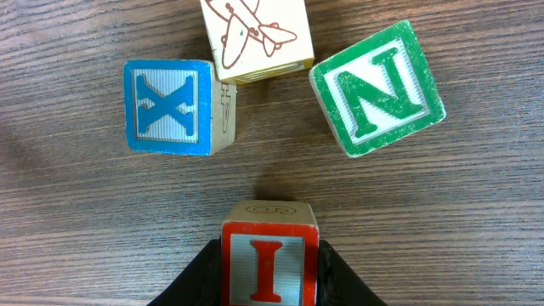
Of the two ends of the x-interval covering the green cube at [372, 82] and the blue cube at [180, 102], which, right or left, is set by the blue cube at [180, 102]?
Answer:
left
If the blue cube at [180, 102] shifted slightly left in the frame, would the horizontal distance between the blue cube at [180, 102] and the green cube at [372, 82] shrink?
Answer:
no
